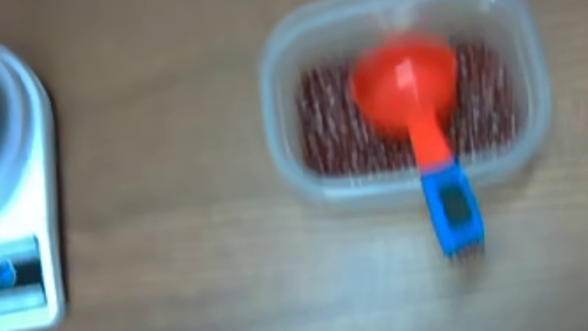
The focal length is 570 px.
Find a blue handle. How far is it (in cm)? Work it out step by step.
Location: (455, 212)
Edge pixels: (431, 216), (474, 200)
Size in the image = sqrt((474 - 431)**2 + (216 - 200)**2) = 46 px
True size ~ 2.3 cm
Depth = focal length * true size / size in the image = 570 * 2.3 / 46 = 28.5 cm
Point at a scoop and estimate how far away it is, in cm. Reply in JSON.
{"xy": [404, 73], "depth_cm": 35.1}
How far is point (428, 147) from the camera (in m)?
0.313
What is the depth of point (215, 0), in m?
0.438
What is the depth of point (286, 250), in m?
0.392
